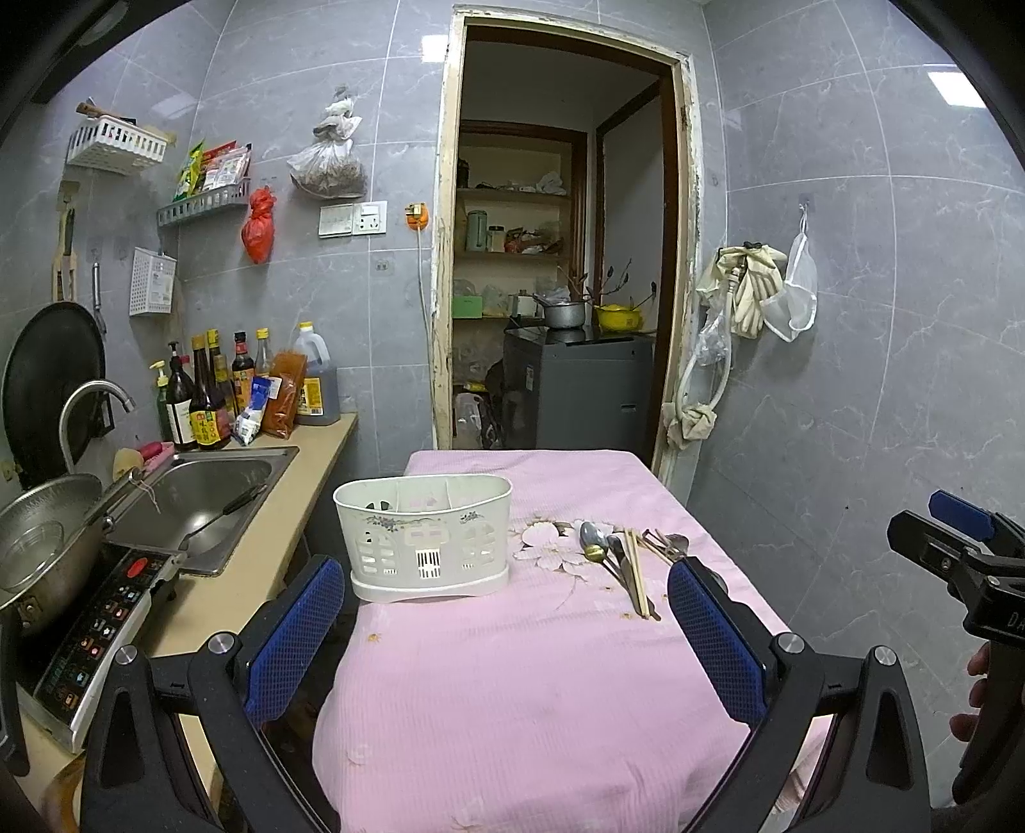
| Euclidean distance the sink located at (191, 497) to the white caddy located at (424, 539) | 69.2 cm |
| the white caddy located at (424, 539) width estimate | 17.6 cm |
